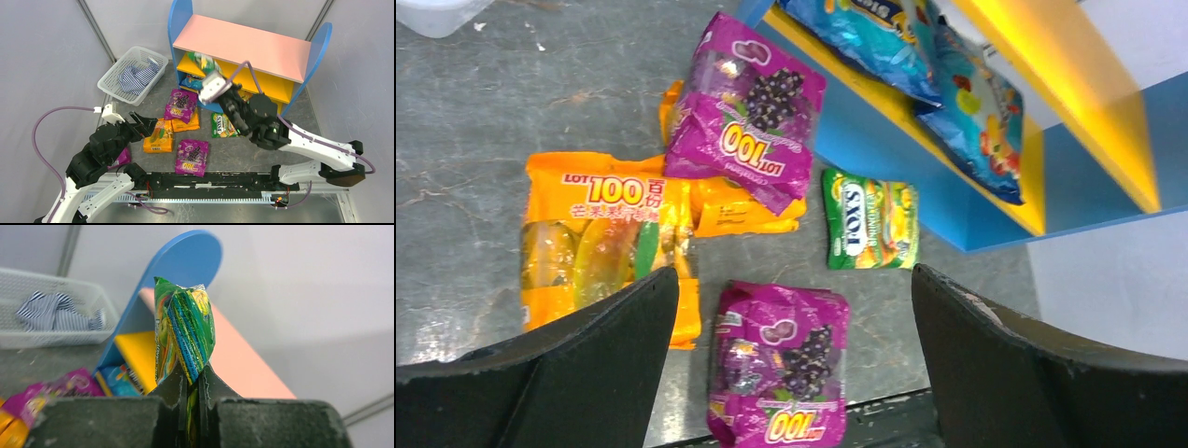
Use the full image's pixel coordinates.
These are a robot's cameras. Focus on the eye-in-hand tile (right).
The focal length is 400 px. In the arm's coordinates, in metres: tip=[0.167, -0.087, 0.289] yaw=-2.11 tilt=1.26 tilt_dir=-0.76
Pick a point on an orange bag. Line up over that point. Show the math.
Orange bag: pixel (601, 243)
Spot straight below the gripper: (627, 325)
Error right in the image: about -0.039 m
Error up in the image: about 0.056 m
Image right, in the arm's axes = (cos(yaw), sin(yaw)) = (cos(-2.11), sin(-2.11)) = (-0.513, -0.858)
Image up, in the arm's axes = (-sin(yaw), cos(yaw)) = (0.858, -0.513)
Move = error right * image right + error up * image up = -0.039 * (-0.513, -0.858) + 0.056 * (0.858, -0.513) = (0.068, 0.005) m
Goal = tip + move = (0.167, -0.087) + (0.068, 0.005) = (0.235, -0.082) m
Length of the move = sqrt(0.068^2 + 0.005^2) = 0.068 m
Lined up already (within 0.02 m)? 0.068 >= 0.02, so no
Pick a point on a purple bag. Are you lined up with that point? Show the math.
Purple bag: pixel (779, 365)
Spot straight below the gripper: (627, 325)
Error right in the image: about 0.131 m
Error up in the image: about -0.037 m
Image right, in the arm's axes = (cos(yaw), sin(yaw)) = (cos(-2.11), sin(-2.11)) = (-0.513, -0.858)
Image up, in the arm's axes = (-sin(yaw), cos(yaw)) = (0.858, -0.513)
Move = error right * image right + error up * image up = 0.131 * (-0.513, -0.858) + (-0.037) * (0.858, -0.513) = (-0.099, -0.093) m
Goal = tip + move = (0.167, -0.087) + (-0.099, -0.093) = (0.068, -0.180) m
Length of the move = sqrt((-0.099)^2 + (-0.093)^2) = 0.136 m
Lined up (within 0.02 m)? 0.136 >= 0.02, so no
